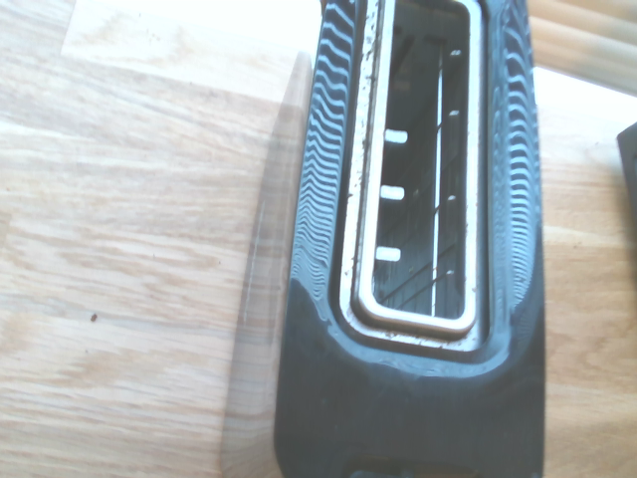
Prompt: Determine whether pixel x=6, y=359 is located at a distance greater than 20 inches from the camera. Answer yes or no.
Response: No

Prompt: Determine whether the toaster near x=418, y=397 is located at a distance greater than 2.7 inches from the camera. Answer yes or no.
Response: Yes

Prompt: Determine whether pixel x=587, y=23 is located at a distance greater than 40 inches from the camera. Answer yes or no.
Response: No

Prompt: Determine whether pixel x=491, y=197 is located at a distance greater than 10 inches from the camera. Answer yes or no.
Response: No

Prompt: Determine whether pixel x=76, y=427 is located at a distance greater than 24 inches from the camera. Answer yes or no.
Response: No

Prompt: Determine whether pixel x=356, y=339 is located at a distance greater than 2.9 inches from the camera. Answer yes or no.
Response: Yes

